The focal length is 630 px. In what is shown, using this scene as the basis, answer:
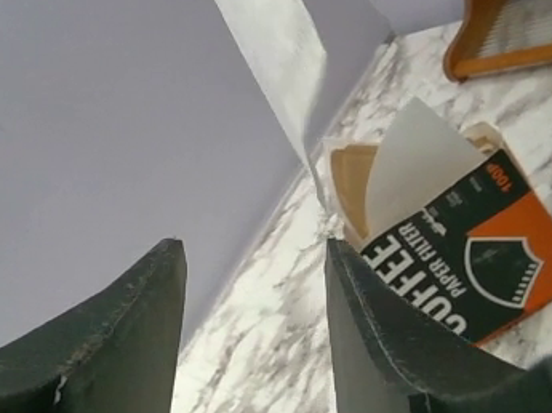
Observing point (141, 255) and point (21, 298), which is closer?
point (21, 298)

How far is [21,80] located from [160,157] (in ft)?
0.588

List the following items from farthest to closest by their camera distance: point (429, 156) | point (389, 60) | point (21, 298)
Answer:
point (389, 60) → point (21, 298) → point (429, 156)

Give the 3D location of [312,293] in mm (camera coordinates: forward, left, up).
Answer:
(676, -39, -93)

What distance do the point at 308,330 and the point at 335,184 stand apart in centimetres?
22.8

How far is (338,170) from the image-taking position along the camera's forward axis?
0.453 metres

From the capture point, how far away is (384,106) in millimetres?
850

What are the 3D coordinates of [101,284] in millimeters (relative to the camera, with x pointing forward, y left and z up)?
(709, 195, -86)

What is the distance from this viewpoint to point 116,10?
71.2 centimetres

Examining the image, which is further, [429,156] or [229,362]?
[229,362]

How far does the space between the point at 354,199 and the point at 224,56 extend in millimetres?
413

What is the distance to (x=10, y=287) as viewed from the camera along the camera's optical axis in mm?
647

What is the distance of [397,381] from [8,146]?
2.122ft

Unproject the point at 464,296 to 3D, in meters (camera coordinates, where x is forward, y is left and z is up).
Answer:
(0.474, -0.142, -0.068)

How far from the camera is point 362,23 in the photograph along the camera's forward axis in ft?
3.187

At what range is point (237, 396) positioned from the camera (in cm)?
64.1

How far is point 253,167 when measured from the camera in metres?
0.838

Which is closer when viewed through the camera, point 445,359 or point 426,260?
point 445,359

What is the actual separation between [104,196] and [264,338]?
23.9cm

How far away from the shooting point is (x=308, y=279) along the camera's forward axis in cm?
69.8

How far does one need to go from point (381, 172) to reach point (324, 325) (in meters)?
0.239

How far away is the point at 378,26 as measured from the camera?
99.3 cm

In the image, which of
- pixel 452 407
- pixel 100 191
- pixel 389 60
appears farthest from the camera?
pixel 389 60
